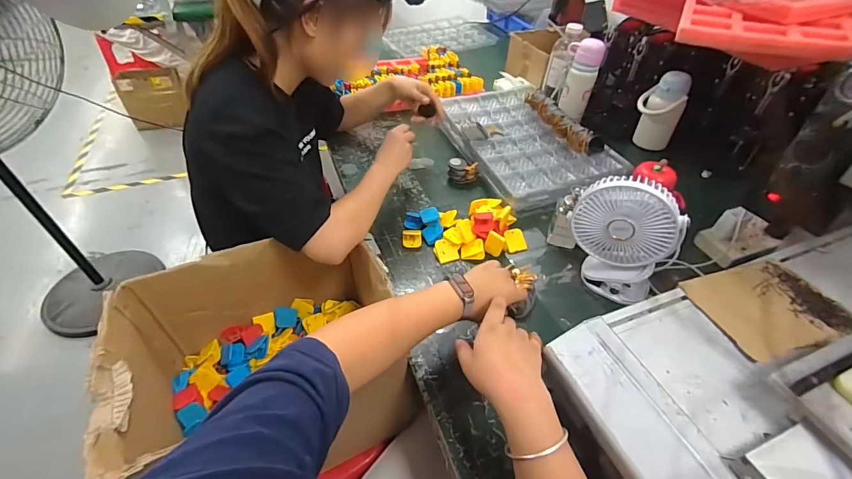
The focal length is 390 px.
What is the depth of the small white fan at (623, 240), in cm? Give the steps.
Endpoints: (629, 176), (629, 304)
Physical size ~ 20.3 cm
Apparent size = 304 - 176 = 128 px
Depth = focal length * physical size / apparent size = 390 * 20.3 / 128 = 61.9 cm
